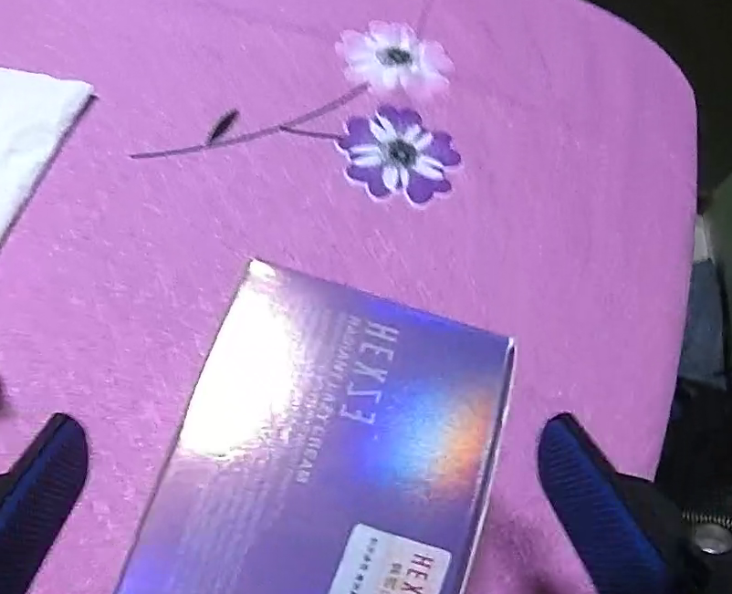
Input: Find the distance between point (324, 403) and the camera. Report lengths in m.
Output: 0.093
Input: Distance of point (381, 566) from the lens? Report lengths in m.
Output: 0.083
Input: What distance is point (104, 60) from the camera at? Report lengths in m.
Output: 0.217
